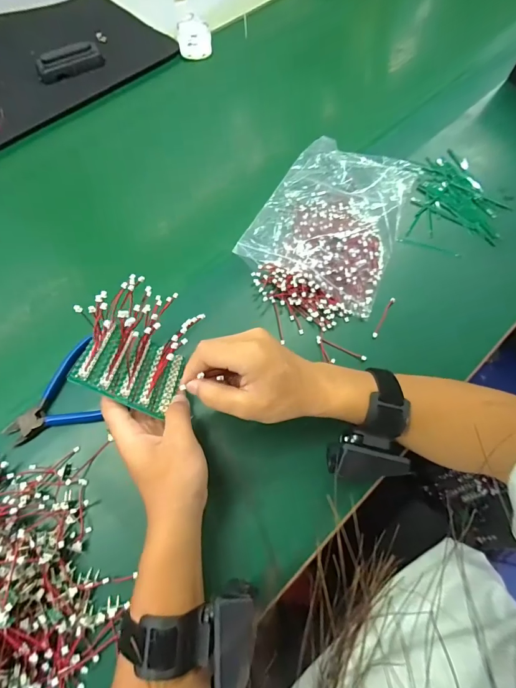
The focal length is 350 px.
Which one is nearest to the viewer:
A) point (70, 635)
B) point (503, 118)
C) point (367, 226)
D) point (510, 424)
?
point (70, 635)

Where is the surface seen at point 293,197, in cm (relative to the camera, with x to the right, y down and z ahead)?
(4.8, -19.4, 47.0)

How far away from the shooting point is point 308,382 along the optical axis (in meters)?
0.29

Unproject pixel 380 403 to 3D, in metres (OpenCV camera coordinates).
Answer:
(0.101, 0.049, 0.293)

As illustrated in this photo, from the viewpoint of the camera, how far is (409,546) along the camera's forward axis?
50.8 cm

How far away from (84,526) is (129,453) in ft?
0.38

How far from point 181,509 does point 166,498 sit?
0.01m

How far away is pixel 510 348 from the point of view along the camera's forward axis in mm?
745

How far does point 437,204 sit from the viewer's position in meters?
0.47

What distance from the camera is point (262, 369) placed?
10.72 inches

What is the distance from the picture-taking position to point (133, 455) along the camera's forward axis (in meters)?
0.28

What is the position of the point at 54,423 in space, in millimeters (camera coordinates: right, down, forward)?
(-208, 81, 362)

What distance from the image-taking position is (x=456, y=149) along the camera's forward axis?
52.5cm

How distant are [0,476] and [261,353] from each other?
276mm

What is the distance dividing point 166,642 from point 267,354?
20.7 centimetres

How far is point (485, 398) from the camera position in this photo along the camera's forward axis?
1.145 feet

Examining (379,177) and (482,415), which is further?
(379,177)

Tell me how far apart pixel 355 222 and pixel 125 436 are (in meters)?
0.35

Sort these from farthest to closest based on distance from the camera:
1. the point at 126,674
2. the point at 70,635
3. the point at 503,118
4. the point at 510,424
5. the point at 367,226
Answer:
the point at 503,118, the point at 367,226, the point at 510,424, the point at 70,635, the point at 126,674

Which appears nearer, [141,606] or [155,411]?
[141,606]

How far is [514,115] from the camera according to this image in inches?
21.00

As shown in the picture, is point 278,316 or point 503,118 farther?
point 503,118

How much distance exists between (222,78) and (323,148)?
0.971 feet
